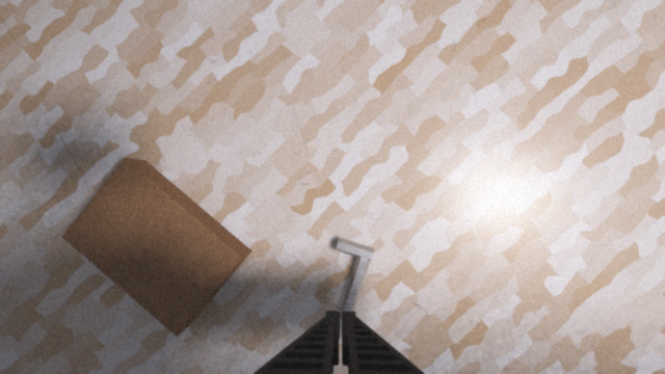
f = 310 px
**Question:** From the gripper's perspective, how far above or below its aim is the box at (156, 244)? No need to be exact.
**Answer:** 3 cm up

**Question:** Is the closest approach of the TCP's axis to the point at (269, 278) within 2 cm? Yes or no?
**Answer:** no

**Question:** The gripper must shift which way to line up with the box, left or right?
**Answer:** left

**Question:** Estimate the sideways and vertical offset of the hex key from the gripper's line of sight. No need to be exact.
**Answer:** 1 cm right / 1 cm up

